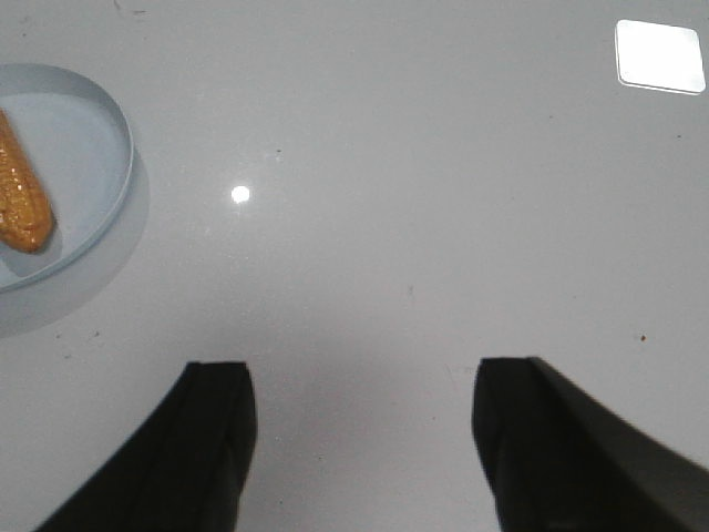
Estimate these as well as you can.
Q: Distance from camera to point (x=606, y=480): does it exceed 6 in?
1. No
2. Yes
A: 1
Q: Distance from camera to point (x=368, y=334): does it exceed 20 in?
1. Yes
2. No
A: 2
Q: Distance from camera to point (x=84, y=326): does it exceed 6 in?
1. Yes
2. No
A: 1
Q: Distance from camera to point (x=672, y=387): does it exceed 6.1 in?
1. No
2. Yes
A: 2
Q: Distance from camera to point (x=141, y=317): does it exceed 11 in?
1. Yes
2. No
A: 1
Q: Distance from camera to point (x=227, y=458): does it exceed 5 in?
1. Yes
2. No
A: 2
